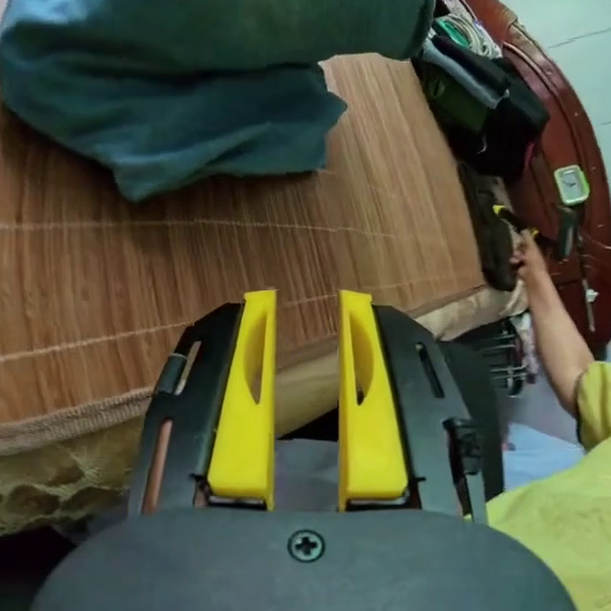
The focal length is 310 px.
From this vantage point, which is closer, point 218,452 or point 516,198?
point 218,452

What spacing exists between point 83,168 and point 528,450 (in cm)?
148.5

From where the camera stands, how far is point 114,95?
0.138 metres

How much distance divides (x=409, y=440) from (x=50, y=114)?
0.208 metres

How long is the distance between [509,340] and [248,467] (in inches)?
56.69

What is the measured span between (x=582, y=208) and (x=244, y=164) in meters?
1.660

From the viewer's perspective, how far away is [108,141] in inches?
5.47

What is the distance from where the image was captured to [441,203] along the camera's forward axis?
0.585m

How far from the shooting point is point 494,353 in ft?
4.095

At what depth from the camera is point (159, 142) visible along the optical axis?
15.9cm

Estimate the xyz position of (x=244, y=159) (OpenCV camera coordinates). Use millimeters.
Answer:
(-43, -103, 206)

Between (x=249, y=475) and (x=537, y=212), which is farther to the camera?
(x=537, y=212)

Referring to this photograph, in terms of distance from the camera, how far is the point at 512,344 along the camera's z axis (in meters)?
1.175

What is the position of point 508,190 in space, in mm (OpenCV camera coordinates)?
(926, -521, 1207)

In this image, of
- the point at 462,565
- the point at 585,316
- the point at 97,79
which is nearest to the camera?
the point at 462,565

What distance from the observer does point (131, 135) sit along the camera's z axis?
14.7cm

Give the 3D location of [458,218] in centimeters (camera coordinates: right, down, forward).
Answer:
(35.6, -20.2, 66.8)

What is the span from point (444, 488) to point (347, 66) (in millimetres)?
520

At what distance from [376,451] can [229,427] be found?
0.036 metres

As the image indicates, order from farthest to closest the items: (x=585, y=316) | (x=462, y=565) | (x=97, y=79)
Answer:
(x=585, y=316)
(x=97, y=79)
(x=462, y=565)

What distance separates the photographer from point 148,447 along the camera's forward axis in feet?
0.220

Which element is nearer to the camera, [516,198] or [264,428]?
[264,428]

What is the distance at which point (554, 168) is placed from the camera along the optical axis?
1119mm
